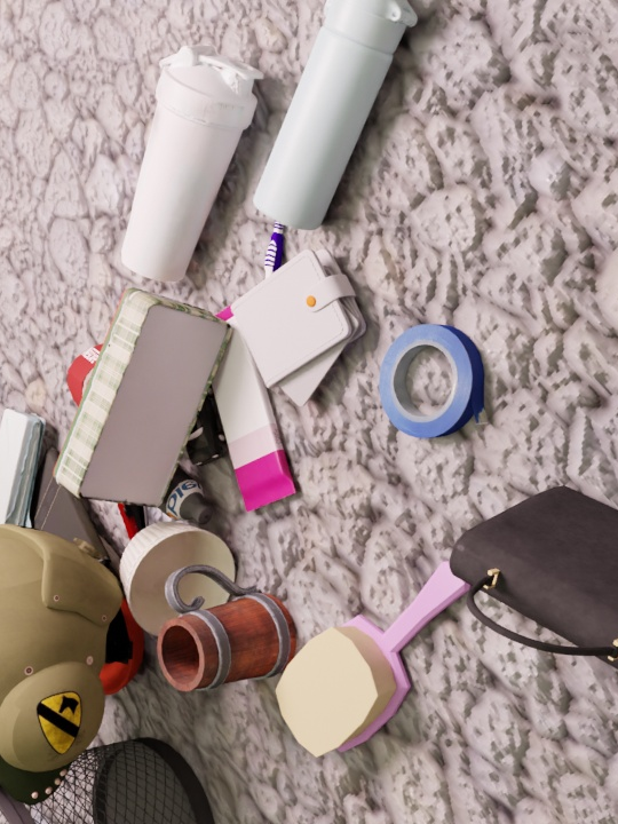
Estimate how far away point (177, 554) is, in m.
1.019
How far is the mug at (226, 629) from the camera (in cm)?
98.7
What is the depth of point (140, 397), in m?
0.983
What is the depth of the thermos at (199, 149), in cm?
101.9
